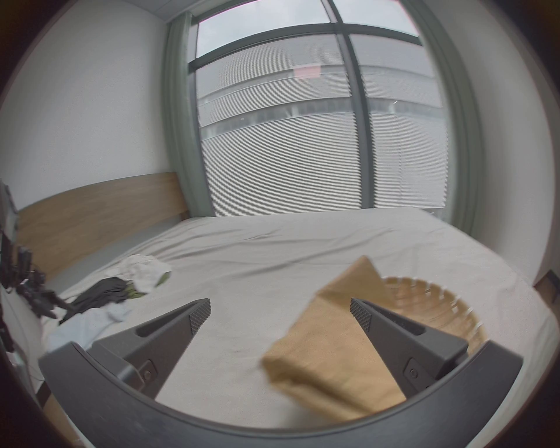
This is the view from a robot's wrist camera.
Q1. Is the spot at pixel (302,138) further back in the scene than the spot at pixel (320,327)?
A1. yep

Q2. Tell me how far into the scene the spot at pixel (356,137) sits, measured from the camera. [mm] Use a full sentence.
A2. Measured from the camera, the spot at pixel (356,137) is 960 mm away.

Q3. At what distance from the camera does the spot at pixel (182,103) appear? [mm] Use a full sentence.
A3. In camera coordinates, the spot at pixel (182,103) has a depth of 957 mm.

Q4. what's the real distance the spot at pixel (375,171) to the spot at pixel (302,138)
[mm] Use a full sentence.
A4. The segment joining the spot at pixel (375,171) and the spot at pixel (302,138) has a length of 598 mm.

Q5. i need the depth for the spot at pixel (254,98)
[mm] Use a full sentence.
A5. Seen from the camera, the spot at pixel (254,98) lies at a depth of 1012 mm.

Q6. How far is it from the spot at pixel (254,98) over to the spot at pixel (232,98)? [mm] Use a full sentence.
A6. From the spot at pixel (254,98) to the spot at pixel (232,98) it is 210 mm.

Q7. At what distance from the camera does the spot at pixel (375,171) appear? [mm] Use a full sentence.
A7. Looking through the camera, the spot at pixel (375,171) is about 928 mm away.

